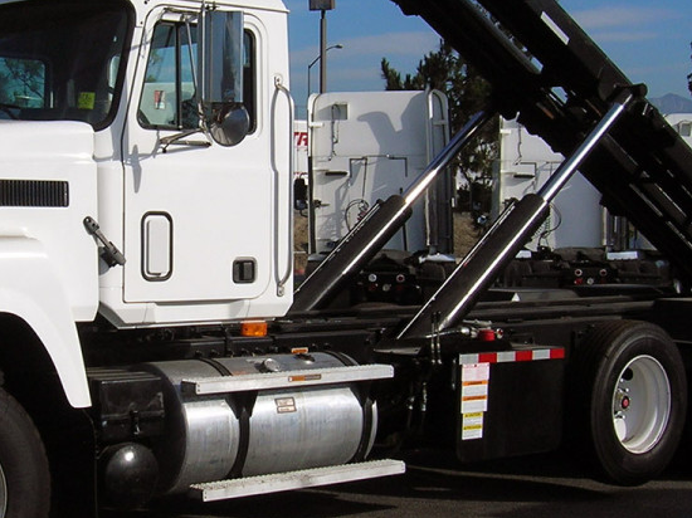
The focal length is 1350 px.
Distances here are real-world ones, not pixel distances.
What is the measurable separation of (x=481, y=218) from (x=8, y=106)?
19.3m

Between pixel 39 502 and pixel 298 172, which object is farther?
pixel 298 172

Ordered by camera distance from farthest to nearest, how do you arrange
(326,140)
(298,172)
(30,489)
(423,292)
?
(326,140), (423,292), (298,172), (30,489)

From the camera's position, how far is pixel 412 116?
19.8 m

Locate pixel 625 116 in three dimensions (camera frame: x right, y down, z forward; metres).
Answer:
(1.94, -1.00, 9.61)

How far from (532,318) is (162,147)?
3.44 m

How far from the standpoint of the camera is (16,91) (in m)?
6.68

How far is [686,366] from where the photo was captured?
9266 millimetres

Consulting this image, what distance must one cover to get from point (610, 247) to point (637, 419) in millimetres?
13333

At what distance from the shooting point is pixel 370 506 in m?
8.30

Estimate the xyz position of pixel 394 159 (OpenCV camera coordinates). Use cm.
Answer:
(70, -146, 1975)

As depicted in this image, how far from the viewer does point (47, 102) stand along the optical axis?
6591 mm

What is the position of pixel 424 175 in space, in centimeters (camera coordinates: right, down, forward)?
(56, -60, 977)

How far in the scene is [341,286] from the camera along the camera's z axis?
9.11 m

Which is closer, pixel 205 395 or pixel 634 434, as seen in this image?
pixel 205 395

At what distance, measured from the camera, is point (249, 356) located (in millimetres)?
7236

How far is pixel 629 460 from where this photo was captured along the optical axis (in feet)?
28.7

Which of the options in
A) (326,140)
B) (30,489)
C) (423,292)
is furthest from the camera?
(326,140)

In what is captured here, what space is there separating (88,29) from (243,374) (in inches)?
74.8

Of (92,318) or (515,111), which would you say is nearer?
(92,318)

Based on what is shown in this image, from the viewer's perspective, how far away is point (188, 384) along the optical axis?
647 cm

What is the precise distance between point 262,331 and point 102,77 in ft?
5.52

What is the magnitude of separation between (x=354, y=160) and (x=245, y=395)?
13.2 metres
